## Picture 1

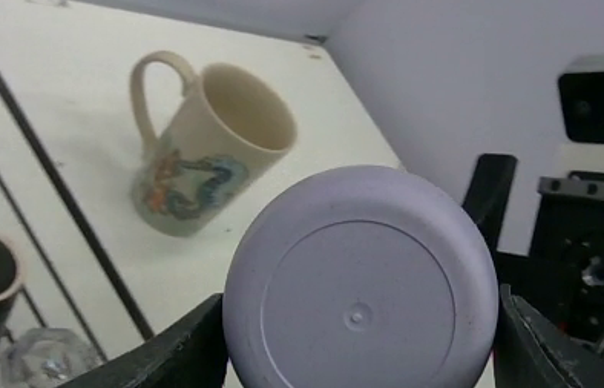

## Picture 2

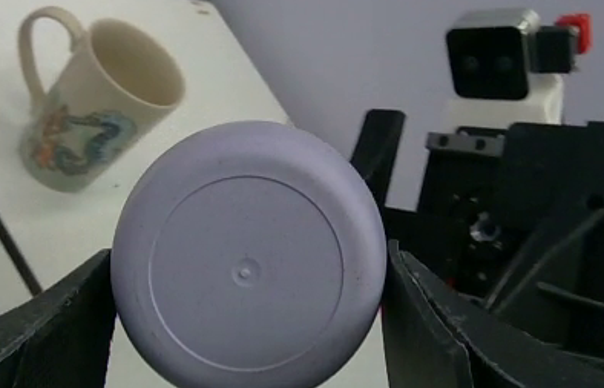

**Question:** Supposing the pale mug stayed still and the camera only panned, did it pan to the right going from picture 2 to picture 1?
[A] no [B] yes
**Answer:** A

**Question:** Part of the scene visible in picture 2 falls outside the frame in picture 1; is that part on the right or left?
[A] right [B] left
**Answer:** A

